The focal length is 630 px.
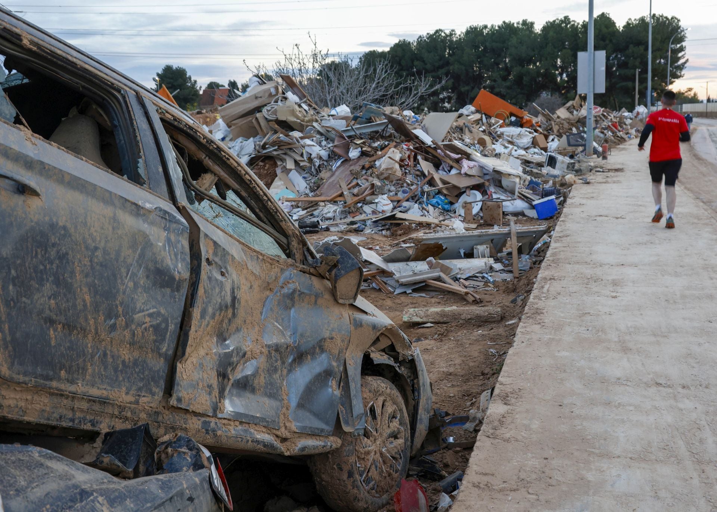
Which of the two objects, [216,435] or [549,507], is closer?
[216,435]

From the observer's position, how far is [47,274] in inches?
68.9

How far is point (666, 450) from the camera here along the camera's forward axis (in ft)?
11.3

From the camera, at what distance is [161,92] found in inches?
653

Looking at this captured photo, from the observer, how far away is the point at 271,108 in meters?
18.7

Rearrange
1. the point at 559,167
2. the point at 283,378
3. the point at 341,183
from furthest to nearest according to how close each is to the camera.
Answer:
the point at 559,167 → the point at 341,183 → the point at 283,378

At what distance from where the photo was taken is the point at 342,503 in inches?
130

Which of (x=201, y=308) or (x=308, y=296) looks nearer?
(x=201, y=308)

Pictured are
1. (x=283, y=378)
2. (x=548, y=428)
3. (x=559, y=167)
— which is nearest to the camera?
(x=283, y=378)

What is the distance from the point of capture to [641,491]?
3100 millimetres

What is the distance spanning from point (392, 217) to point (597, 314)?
332 inches

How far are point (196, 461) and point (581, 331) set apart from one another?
4.09m

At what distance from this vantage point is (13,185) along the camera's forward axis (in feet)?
5.51

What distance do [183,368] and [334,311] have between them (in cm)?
108

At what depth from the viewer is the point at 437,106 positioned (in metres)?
58.4

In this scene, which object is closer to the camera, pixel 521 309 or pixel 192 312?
pixel 192 312

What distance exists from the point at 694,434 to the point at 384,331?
186 cm

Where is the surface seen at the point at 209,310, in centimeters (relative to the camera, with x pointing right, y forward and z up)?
(-55, 234, -20)

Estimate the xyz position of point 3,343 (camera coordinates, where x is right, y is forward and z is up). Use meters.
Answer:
(-0.92, 1.65, -0.23)

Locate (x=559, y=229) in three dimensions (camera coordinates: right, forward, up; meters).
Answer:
(3.20, 10.06, 0.42)

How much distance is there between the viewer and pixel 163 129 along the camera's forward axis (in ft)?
8.17

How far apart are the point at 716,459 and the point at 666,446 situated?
0.24 metres

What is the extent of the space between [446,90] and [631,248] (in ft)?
175
